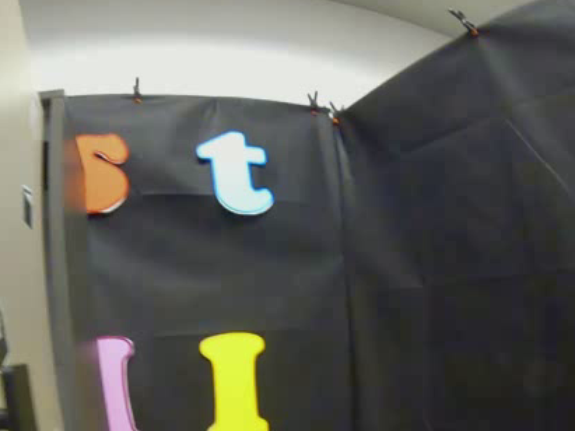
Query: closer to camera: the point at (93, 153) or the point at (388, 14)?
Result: the point at (93, 153)
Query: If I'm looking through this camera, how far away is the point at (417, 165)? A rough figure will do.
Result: 0.89 meters
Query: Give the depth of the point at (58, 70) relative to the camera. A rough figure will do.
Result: 1.09 meters
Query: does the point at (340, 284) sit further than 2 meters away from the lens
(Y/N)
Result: N
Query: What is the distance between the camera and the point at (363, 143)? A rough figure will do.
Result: 1.08 meters
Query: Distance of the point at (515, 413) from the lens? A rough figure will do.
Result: 0.58 meters
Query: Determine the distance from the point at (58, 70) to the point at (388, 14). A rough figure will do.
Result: 1.41 meters
